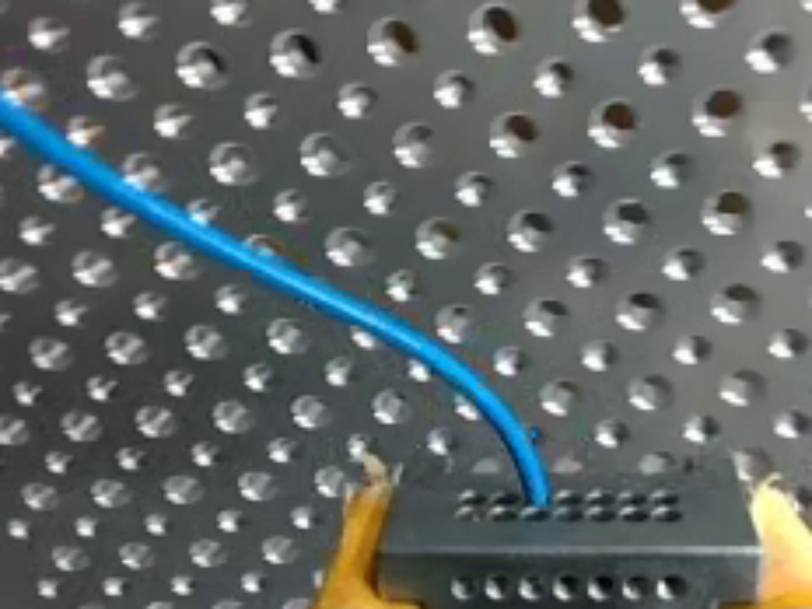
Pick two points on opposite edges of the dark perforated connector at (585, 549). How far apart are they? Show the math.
Physical span ~ 4.0 cm
Endpoints: (382, 559), (756, 542)
Apparent span = sqrt((756 - 382)**2 + (559 - 542)**2) = 374 px
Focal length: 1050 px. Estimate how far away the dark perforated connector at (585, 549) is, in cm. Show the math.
Depth = focal length * physical span / apparent span = 1050 * 4.0 / 374 = 11.2 cm
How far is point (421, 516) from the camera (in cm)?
11.8
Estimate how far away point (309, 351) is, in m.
0.240
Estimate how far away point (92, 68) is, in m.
0.214
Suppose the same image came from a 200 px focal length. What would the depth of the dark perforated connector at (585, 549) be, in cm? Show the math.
Depth = focal length * physical span / apparent span = 200 * 4.0 / 374 = 2.1 cm
